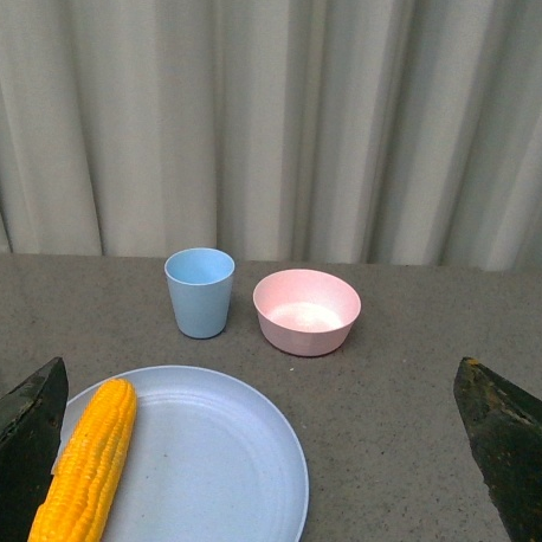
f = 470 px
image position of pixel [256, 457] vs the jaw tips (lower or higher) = lower
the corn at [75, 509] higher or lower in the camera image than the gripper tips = lower
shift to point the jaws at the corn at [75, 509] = left 9.9 centimeters and down 22.4 centimeters
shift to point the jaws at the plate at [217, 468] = left 0.6 centimeters and down 27.0 centimeters
